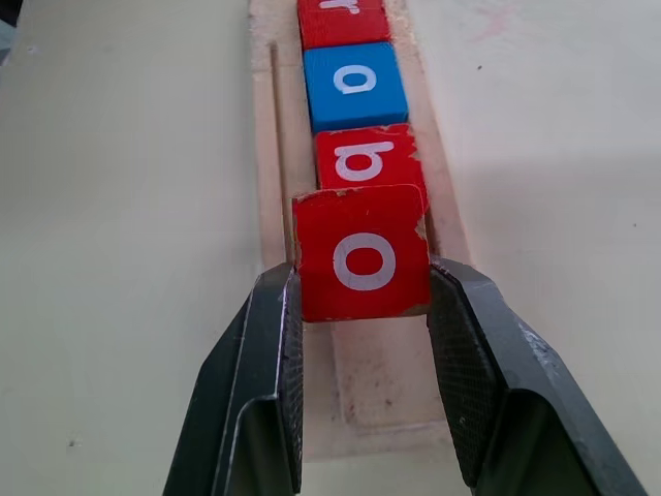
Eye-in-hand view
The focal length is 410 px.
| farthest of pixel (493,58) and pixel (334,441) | Pixel (493,58). |
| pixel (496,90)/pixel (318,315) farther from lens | Pixel (496,90). |
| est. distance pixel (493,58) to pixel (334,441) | 146 mm. |
